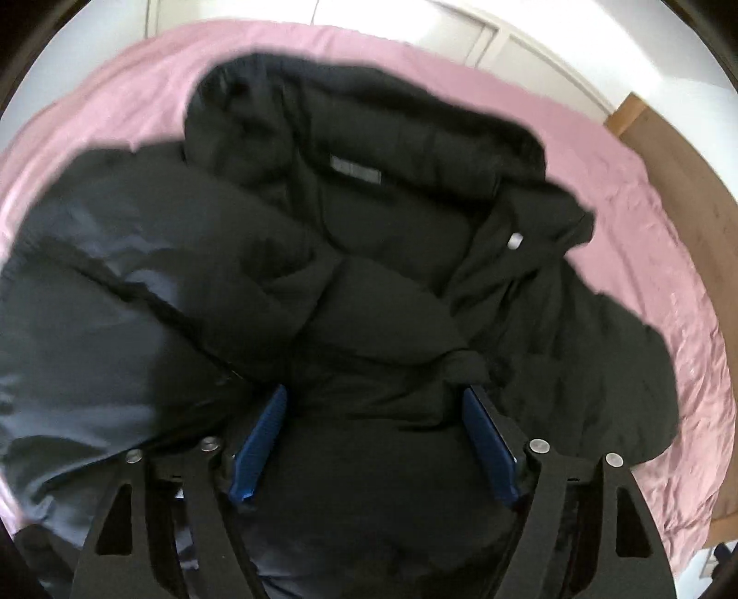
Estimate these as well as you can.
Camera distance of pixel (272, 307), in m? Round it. Approx. 0.09 m.
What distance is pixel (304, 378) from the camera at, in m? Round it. Approx. 0.10 m.
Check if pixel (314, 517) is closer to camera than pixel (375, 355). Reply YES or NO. YES.
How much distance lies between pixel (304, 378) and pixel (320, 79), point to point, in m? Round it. Approx. 0.23 m.
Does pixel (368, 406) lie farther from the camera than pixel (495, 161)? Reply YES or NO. NO.
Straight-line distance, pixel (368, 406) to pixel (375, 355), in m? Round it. Approx. 0.02 m.
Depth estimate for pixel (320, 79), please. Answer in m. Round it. Approx. 0.17 m.
